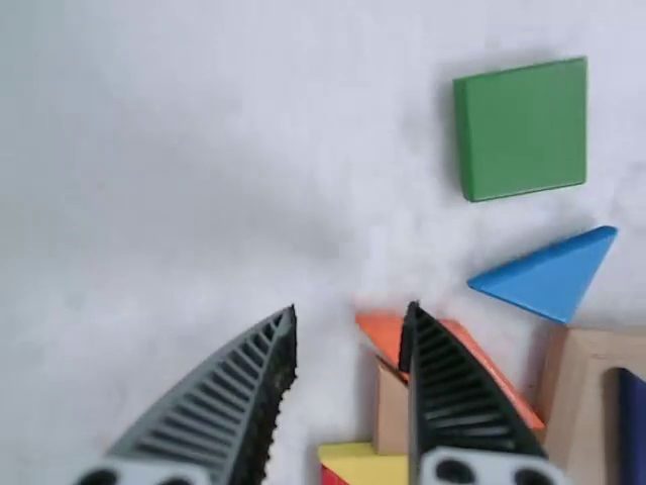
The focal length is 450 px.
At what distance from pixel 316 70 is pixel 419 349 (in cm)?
8.1

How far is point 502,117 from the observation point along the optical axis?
0.418ft

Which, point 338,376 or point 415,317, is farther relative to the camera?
point 338,376

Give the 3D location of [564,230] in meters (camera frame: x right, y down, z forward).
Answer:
(0.077, -0.004, 0.145)

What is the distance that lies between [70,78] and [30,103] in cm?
1.4

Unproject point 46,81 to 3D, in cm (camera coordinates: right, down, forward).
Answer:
(-7.7, -4.5, 12.8)

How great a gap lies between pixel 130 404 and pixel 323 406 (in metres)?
0.065

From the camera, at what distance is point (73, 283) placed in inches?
5.66

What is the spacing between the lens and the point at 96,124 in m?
0.132

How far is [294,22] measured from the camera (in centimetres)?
12.6

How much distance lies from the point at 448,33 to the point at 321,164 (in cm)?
5.1

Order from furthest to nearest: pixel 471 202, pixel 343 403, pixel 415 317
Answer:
pixel 343 403 > pixel 471 202 > pixel 415 317

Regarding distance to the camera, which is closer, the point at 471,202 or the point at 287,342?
the point at 287,342

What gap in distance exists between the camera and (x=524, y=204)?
5.62 inches

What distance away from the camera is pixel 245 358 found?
10.2cm

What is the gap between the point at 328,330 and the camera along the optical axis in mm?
151

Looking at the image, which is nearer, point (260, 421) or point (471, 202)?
point (260, 421)

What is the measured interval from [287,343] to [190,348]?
0.170 feet

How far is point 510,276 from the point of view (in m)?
0.142

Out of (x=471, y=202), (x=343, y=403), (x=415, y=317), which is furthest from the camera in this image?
(x=343, y=403)

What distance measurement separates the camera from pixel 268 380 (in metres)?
0.101

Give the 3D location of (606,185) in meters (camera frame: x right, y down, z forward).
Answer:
(0.088, -0.018, 0.142)
